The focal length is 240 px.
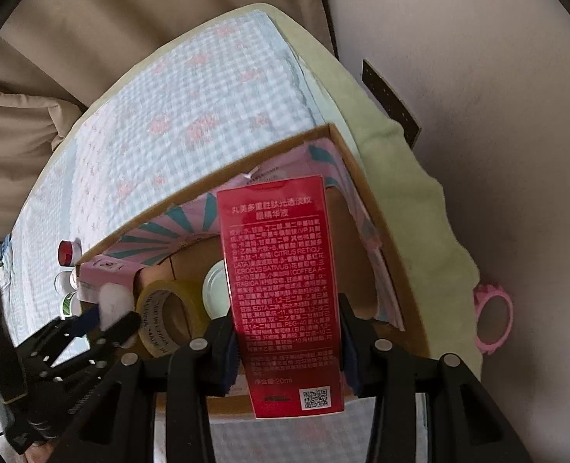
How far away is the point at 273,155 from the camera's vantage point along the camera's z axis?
0.506ft

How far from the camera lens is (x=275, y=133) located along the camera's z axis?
0.845 feet

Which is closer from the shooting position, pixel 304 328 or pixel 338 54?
pixel 304 328

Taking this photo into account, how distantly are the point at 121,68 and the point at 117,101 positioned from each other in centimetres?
23.5

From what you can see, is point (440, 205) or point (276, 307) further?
point (440, 205)

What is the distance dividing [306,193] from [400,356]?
6.8 cm

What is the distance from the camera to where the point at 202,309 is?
0.698ft

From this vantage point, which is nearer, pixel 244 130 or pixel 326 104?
pixel 326 104

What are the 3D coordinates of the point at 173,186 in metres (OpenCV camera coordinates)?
(-0.149, -0.061, 0.288)

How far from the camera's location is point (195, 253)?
25.5cm

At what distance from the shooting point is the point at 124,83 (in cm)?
40.7

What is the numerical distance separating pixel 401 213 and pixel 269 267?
7.47 inches

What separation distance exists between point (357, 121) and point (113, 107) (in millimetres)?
529

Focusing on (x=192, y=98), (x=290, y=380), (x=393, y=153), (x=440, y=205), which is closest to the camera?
(x=290, y=380)

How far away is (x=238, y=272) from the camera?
8.8 centimetres

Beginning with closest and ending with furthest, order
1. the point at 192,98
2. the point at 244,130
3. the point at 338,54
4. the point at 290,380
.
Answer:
the point at 290,380 < the point at 244,130 < the point at 192,98 < the point at 338,54

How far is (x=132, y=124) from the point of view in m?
0.35

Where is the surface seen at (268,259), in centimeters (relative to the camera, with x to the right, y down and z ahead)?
(-0.6, 1.0, 8.7)

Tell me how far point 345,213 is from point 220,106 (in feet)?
0.75

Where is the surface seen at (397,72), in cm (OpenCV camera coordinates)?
(22.4, -32.4, 35.8)

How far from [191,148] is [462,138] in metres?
0.41

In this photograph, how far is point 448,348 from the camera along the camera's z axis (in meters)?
0.18

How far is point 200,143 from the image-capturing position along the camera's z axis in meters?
0.29
